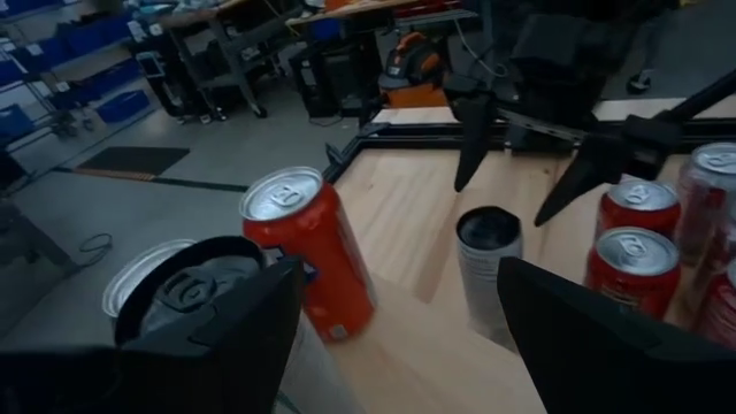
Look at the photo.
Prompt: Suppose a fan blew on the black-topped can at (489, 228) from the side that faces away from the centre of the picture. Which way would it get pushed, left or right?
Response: left

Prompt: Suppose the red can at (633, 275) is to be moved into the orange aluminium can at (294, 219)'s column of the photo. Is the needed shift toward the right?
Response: no

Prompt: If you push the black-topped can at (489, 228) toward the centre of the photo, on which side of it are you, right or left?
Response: right

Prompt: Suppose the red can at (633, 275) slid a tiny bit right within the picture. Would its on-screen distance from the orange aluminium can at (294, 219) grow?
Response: yes

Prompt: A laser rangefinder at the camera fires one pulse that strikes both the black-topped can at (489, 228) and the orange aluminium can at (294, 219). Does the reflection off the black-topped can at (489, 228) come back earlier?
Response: no

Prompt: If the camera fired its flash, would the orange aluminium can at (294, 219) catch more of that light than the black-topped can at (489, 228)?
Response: yes

